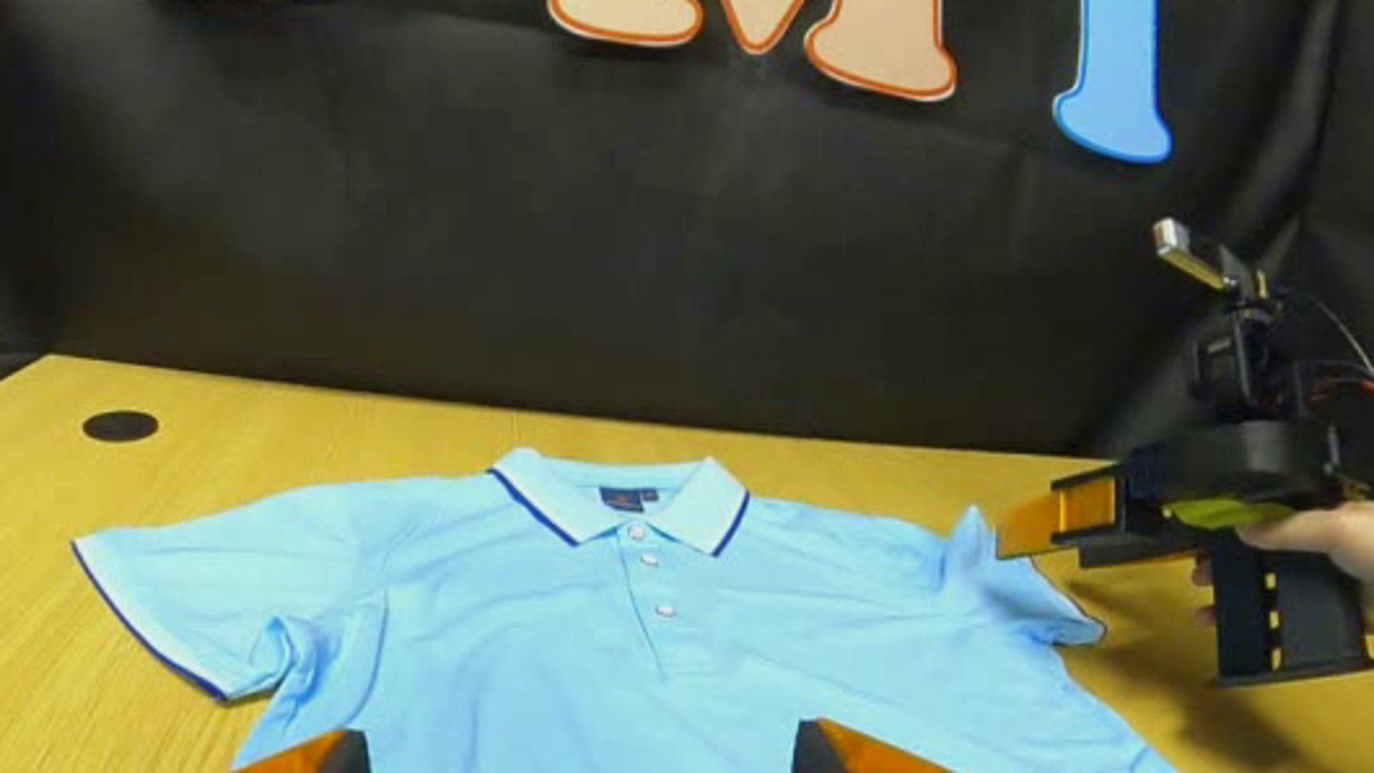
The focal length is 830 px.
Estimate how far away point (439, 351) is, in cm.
61.9
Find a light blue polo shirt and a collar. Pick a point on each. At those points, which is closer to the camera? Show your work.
Light blue polo shirt: pixel (657, 654), depth ≈ 33.9 cm
Collar: pixel (703, 504), depth ≈ 49.3 cm
Compare the depths: 33.9 < 49.3
Answer: light blue polo shirt
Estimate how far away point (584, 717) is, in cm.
29.3
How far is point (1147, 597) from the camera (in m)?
0.42
